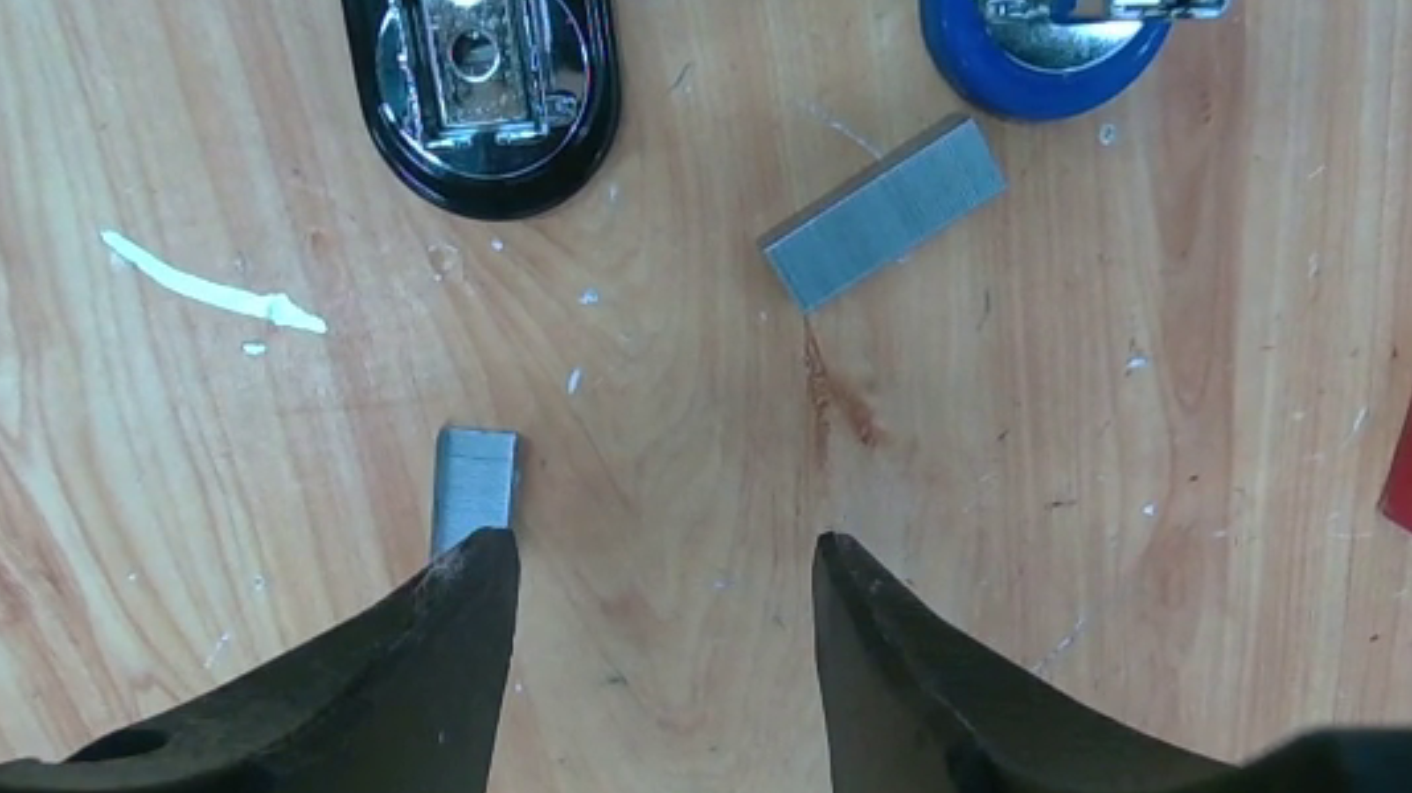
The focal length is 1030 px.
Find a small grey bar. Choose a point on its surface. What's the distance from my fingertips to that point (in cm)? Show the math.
Where the fingertips would meet: pixel (661, 560), depth ≈ 14.9 cm
Small grey bar: pixel (916, 191), depth ≈ 15.4 cm
Forward = object depth - fingertip depth = 15.4 - 14.9 = 0.5 cm
Right of the fingertips ≈ 3.8 cm
Down from the fingertips ≈ -5.4 cm
Total distance = sqrt(forward^2 + right^2 + down^2) = sqrt(0.5^2 + 3.8^2 + (-5.4)^2) = 6.6 cm
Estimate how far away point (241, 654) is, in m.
0.181
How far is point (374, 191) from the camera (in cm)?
15.4
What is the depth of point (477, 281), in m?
0.160
